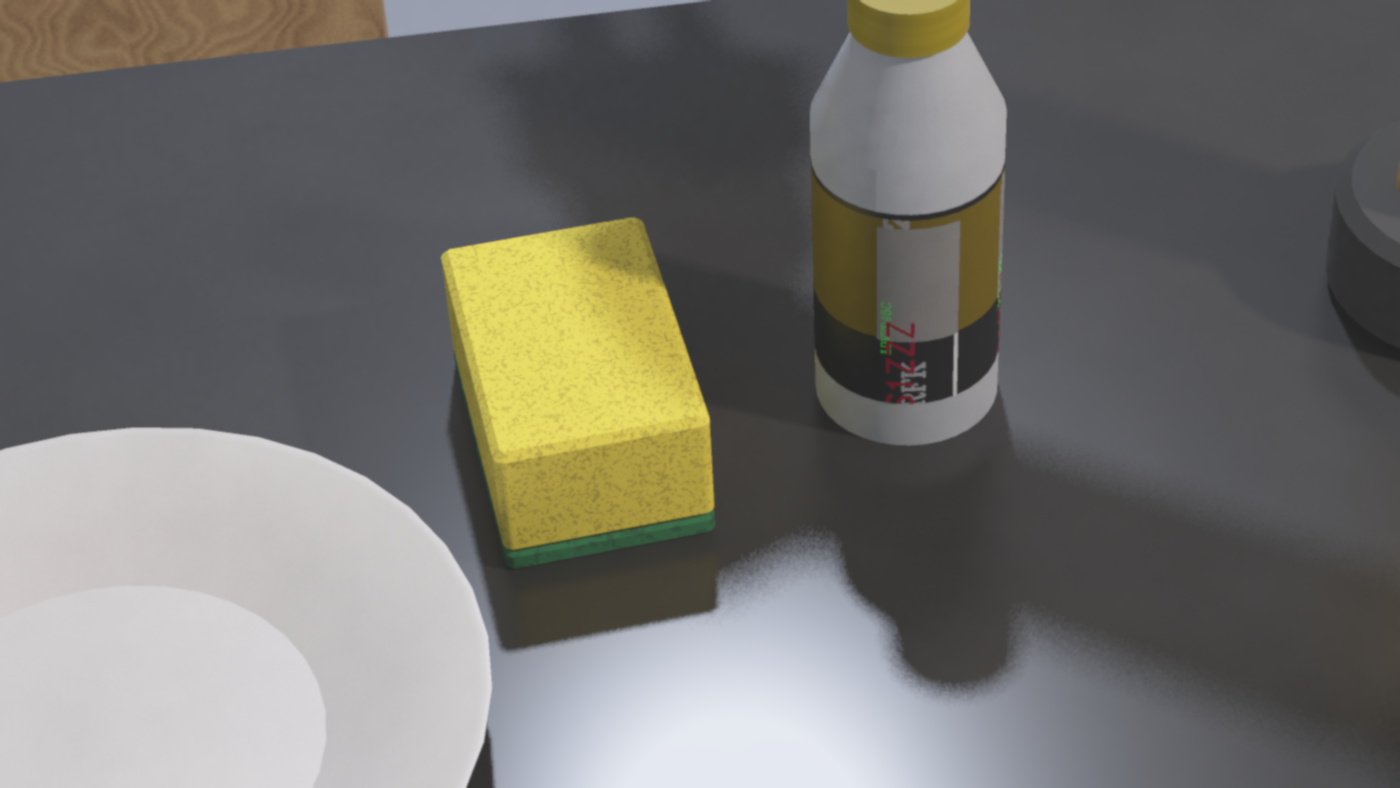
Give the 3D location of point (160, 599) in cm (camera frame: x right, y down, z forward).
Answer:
(-13.8, 5.2, 77.3)

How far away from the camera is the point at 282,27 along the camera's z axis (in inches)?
79.41

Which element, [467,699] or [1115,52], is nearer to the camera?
[467,699]

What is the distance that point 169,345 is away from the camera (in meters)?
0.852

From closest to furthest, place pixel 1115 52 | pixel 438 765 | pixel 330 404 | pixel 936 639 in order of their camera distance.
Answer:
pixel 438 765, pixel 936 639, pixel 330 404, pixel 1115 52

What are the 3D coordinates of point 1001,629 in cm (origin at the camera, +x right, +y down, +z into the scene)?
(7.6, 5.9, 75.9)

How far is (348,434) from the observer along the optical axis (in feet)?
2.695

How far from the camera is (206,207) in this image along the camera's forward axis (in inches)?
35.29

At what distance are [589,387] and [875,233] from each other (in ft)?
0.271

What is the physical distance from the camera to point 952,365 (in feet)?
2.601

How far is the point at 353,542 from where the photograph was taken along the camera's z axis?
0.769 metres

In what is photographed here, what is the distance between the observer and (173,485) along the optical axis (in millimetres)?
788

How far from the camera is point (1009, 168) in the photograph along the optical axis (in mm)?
894

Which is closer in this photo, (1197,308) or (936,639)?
(936,639)

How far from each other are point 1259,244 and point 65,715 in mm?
359

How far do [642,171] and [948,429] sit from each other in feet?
0.478

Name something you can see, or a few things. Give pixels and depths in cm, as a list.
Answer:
- sponge (578, 392): 77.0 cm

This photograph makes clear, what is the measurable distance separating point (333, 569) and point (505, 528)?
4.5 centimetres
